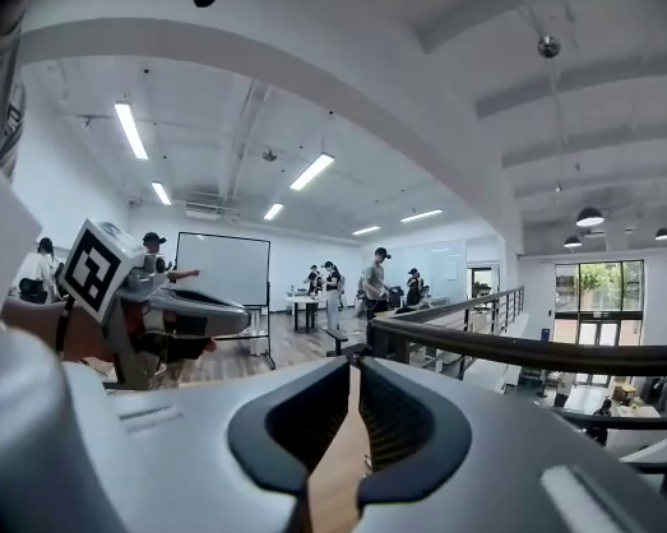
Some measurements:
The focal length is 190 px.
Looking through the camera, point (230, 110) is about 2.15 metres away.
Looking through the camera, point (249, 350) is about 3.07 metres away.
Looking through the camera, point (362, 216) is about 6.57 metres away.
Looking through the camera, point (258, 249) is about 2.60 metres away.
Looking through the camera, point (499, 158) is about 2.65 metres away.
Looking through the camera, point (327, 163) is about 2.56 metres away.
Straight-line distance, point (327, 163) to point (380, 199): 3.28 metres.
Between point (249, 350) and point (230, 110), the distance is 3.73 metres.
